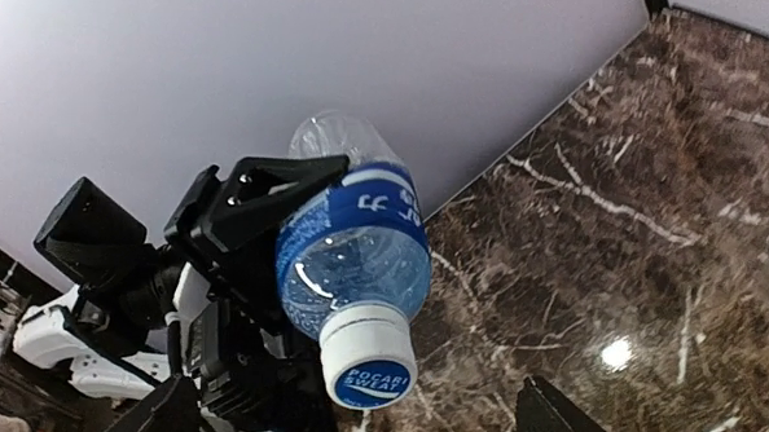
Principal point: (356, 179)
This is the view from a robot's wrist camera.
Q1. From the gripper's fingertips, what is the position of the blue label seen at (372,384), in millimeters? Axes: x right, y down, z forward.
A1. (5, 13, 36)

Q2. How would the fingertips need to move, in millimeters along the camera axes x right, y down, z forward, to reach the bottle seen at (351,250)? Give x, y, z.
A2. (-2, -26, 68)

